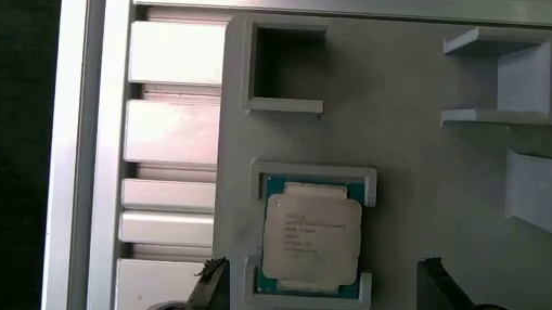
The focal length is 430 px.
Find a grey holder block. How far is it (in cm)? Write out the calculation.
Position in the image: (518, 86)
Edges: (498, 122), (499, 29)
Apparent span = √((499 − 498)² + (122 − 29)²) = 93 px
True span ≈ 3.8 cm
Distance from the camera = focal length × true span ÷ apparent span = 430 × 3.8 ÷ 93 = 17.6 cm
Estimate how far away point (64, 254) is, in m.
0.213
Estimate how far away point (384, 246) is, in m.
0.208
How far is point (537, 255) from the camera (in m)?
0.208
